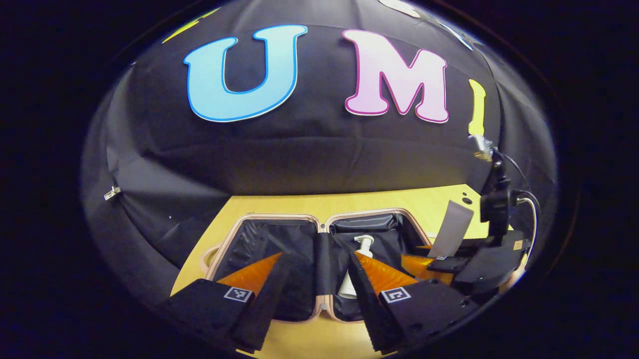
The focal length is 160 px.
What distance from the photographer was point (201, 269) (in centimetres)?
23.9

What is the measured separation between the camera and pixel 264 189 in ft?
1.760

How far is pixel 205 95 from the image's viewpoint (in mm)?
255

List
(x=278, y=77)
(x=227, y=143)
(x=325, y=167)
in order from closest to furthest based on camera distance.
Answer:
(x=278, y=77)
(x=227, y=143)
(x=325, y=167)

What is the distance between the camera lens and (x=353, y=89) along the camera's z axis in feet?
1.036

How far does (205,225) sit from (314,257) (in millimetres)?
505

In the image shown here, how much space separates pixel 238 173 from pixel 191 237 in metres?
0.387

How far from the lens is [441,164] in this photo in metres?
0.507

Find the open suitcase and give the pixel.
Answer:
(319,306)

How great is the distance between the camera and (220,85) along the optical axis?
24.8cm

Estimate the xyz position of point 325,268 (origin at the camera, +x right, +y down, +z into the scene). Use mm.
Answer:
(5, 177, 259)

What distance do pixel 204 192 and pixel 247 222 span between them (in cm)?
27.3

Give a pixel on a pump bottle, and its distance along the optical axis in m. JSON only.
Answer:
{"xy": [367, 247], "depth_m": 0.328}

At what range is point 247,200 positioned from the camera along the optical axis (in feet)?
1.841

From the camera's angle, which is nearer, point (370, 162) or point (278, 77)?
point (278, 77)

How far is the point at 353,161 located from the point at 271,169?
0.243 m

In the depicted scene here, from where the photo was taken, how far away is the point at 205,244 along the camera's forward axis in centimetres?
36.8

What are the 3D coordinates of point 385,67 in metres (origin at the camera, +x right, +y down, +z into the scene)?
(0.155, -0.325, 0.277)

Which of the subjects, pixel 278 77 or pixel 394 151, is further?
pixel 394 151
